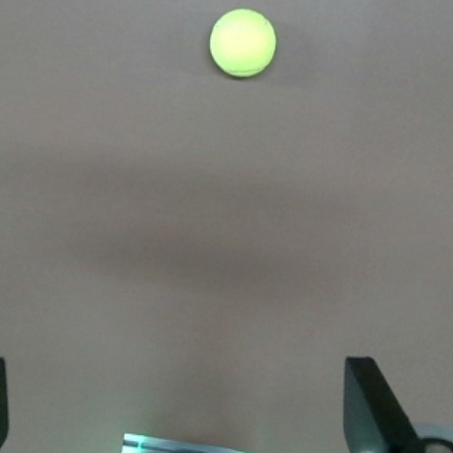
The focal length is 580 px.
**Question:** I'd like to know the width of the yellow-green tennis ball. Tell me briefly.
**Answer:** Around 65 millimetres, I'd say.

